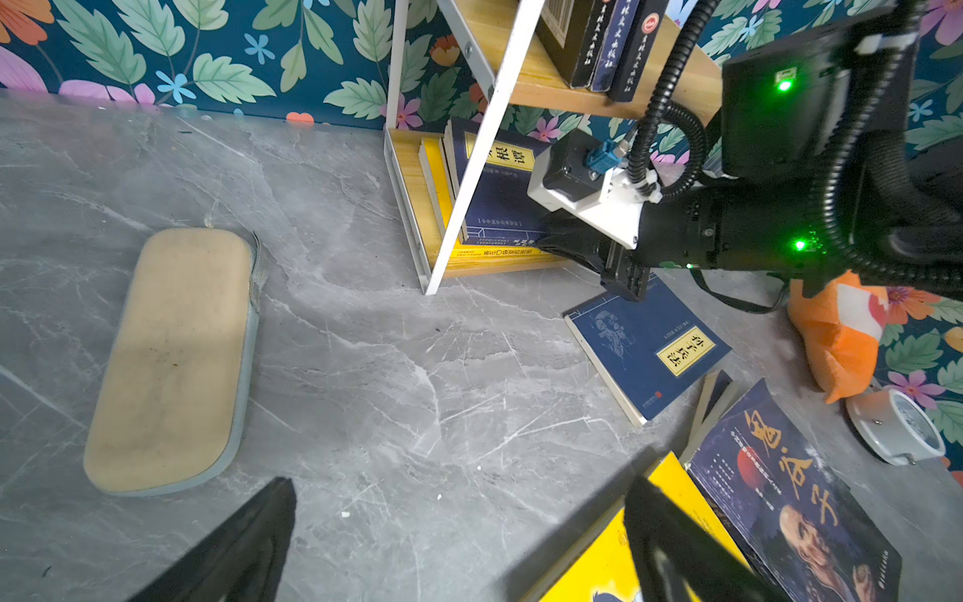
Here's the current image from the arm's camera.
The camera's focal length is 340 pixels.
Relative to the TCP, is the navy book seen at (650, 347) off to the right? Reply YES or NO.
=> YES
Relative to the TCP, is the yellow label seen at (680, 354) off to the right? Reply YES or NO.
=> YES
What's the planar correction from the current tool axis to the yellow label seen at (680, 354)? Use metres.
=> right by 0.264m; down by 0.140m
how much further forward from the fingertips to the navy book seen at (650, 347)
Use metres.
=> around 0.265m
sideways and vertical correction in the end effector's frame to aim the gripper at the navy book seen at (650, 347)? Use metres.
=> right by 0.225m; down by 0.130m
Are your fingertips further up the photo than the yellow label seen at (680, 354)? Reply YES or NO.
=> NO
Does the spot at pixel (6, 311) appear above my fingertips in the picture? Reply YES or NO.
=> YES
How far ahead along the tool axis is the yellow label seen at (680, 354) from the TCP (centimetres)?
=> around 26.6cm
